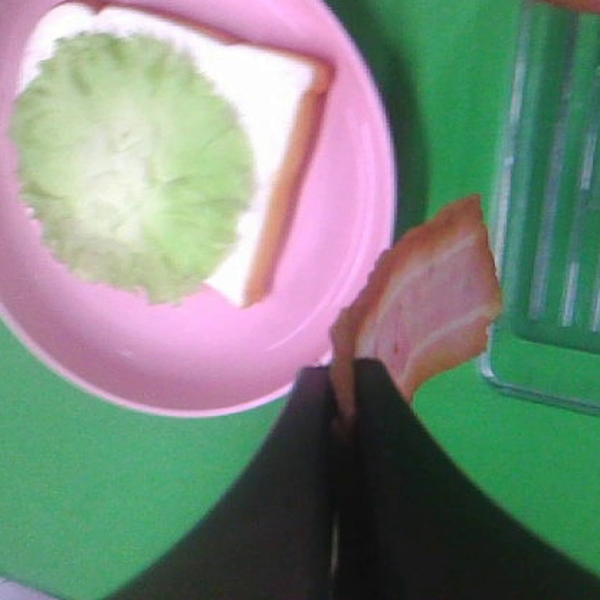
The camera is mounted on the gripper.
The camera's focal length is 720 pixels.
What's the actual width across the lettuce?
That'd be about 11.2 centimeters.

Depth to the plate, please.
The plate sits about 32.6 centimeters away.

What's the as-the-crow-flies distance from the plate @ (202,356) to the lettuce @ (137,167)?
I'd say 9.1 centimeters.

